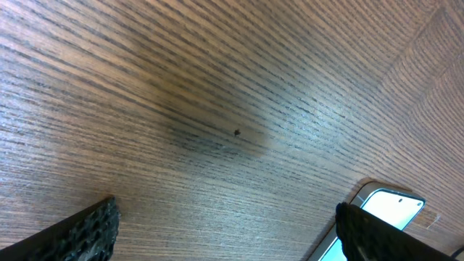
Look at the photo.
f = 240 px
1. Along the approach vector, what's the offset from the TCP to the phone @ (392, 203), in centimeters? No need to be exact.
5
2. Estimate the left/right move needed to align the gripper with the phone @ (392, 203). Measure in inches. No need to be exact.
right: 4
